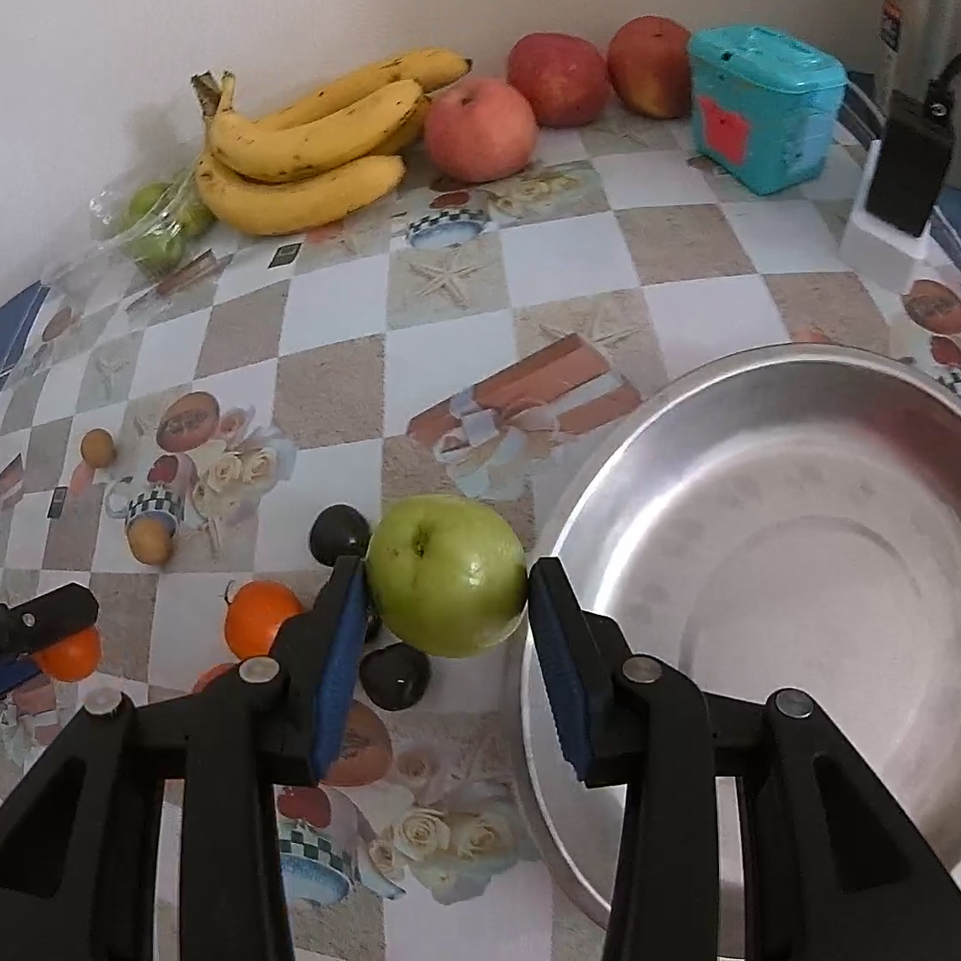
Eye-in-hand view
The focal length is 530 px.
Swinging the camera left or right would put the steel bowl near (804,515) farther from the centre of view. Which is it? left
If this photo were printed and then turned round through a full circle, which side would the steel bowl near (804,515) be on, left or right? right
